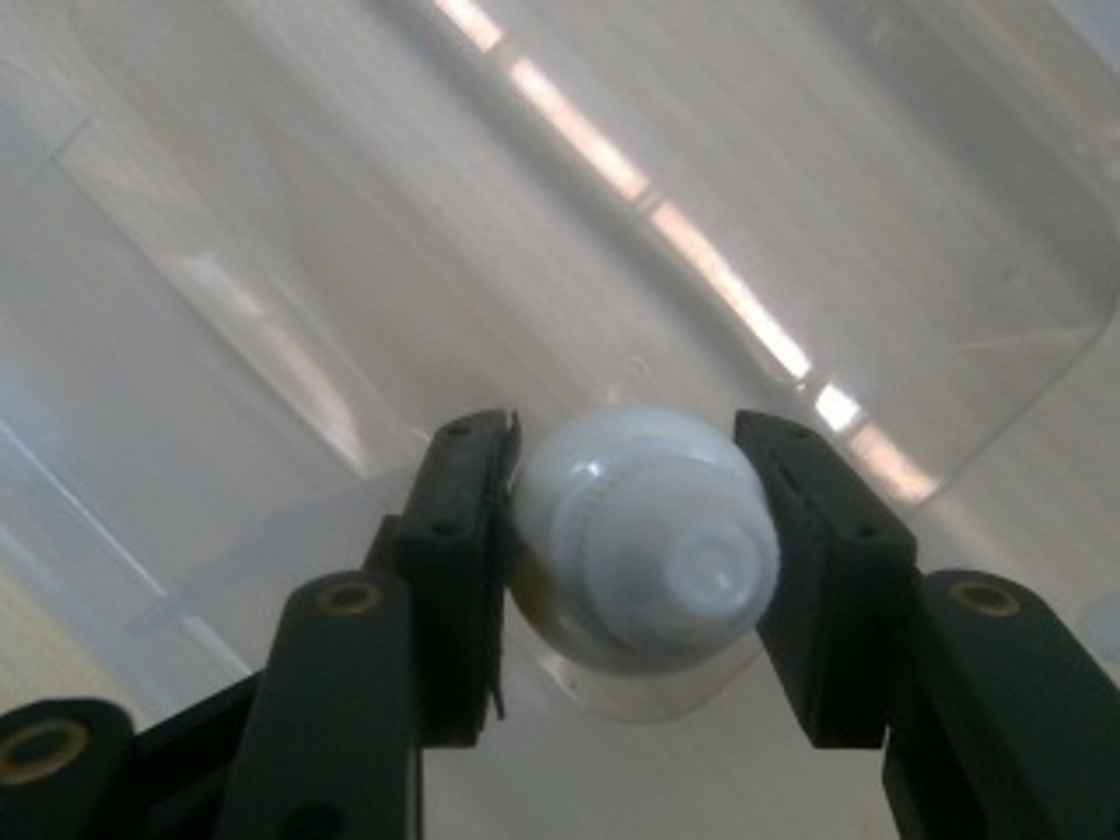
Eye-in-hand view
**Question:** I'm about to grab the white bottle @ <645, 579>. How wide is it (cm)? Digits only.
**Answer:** 2.6

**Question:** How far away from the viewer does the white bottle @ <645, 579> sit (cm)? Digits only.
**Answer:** 7.0

